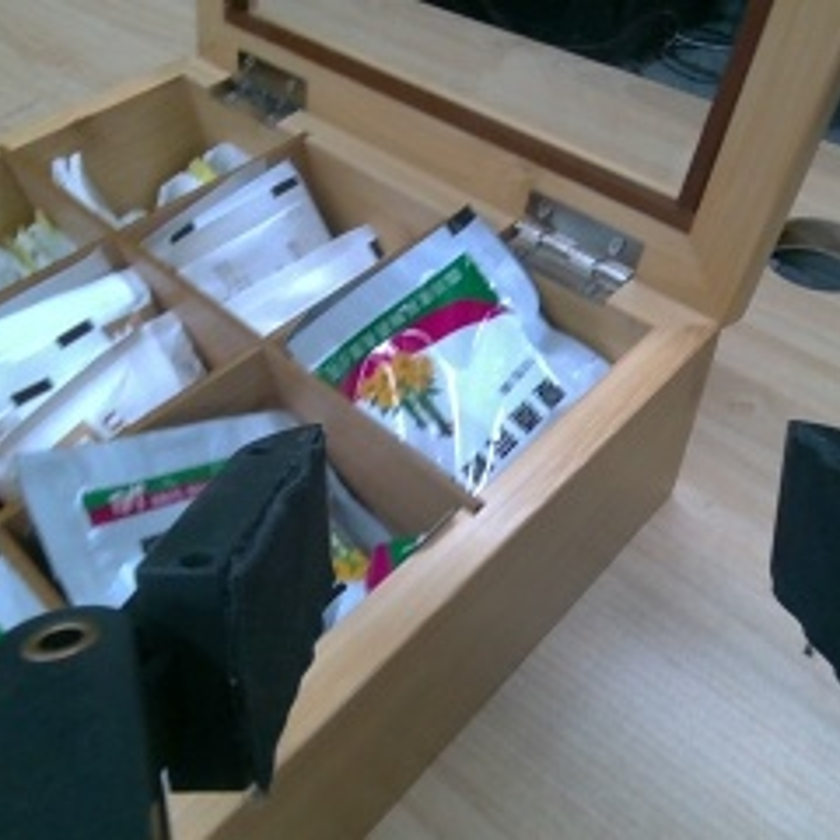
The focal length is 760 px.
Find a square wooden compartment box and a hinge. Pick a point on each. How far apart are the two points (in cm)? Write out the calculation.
Square wooden compartment box: at (449, 117), depth ~ 22.7 cm
Hinge: at (568, 246), depth ~ 21.0 cm
Offset in the image plane ~ 5.5 cm
Depth offset = 22.7 - 21.0 = 1.7 cm
Distance = sqrt(offset in the image plane**2 + depth offset**2) = sqrt(5.5**2 + 1.7**2) = 5.8 cm
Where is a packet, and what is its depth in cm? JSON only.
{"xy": [435, 344], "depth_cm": 20.4}
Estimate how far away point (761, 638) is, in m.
0.214
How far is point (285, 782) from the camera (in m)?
0.131
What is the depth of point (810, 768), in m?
0.192
